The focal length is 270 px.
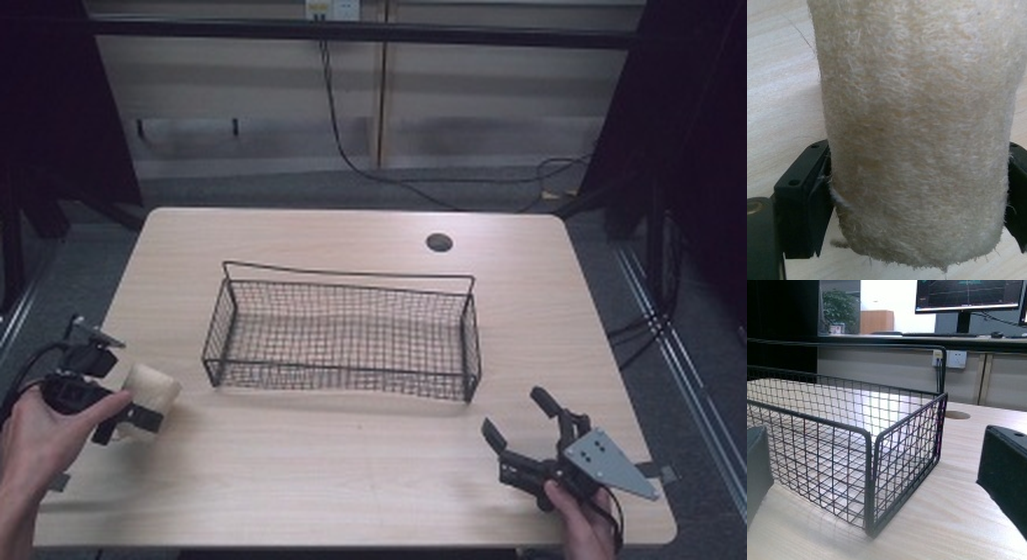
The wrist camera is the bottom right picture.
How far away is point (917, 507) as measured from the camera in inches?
8.91

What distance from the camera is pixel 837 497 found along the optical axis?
22.9 cm

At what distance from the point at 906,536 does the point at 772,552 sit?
93 millimetres

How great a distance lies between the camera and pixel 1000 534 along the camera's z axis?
0.663ft

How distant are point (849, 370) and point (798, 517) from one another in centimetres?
105.7

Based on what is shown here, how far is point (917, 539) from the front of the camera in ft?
0.625

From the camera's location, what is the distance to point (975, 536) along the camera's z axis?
199 mm

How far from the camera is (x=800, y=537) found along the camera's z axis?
7.12 inches

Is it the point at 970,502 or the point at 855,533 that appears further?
the point at 970,502

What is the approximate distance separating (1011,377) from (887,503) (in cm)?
81.0

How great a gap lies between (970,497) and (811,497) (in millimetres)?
139

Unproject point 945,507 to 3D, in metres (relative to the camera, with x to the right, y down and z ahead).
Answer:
(0.047, 0.073, 0.230)

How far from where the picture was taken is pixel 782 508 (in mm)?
208

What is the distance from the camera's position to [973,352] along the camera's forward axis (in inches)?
36.47

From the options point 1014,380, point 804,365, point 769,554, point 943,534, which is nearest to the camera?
point 769,554

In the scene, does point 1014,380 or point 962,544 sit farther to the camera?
point 1014,380

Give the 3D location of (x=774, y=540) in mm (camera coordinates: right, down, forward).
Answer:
(-77, 84, 175)

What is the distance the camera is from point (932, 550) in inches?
7.17

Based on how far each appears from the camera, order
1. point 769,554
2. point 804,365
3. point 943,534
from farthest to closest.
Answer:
1. point 804,365
2. point 943,534
3. point 769,554

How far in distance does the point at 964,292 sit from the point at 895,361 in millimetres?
363

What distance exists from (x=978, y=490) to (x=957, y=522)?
2.18 inches

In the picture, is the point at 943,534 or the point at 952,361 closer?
the point at 943,534

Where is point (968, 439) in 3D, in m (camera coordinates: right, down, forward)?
(0.107, 0.026, 0.375)
